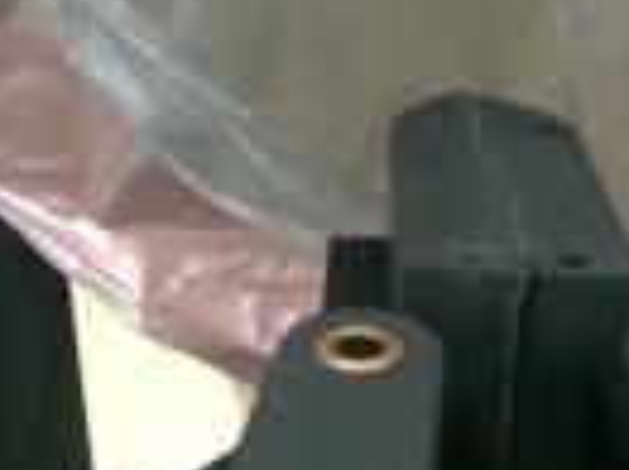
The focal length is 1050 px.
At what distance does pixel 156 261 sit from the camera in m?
0.160

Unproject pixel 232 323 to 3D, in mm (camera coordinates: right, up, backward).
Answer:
(-11, -12, -154)

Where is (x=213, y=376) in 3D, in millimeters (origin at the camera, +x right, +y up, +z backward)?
(-31, -44, -342)

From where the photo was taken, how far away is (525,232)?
87mm

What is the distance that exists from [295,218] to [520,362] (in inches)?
2.55

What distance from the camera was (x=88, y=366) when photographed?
1.135 ft

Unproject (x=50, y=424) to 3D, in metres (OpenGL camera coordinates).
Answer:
(-0.099, -0.070, -0.412)

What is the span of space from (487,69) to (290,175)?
32mm

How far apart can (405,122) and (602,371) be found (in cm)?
5.0

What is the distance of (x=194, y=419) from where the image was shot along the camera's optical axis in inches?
13.14

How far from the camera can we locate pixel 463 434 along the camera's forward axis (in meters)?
0.086

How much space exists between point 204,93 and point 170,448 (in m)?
0.205

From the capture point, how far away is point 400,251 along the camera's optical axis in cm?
8.5

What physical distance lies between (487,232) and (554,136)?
1.29 inches

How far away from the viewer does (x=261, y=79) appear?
0.147 m

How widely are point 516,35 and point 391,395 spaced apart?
3.54 inches

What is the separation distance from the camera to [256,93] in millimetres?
148

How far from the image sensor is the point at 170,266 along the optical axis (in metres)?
0.159

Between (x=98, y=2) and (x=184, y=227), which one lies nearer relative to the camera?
(x=98, y=2)
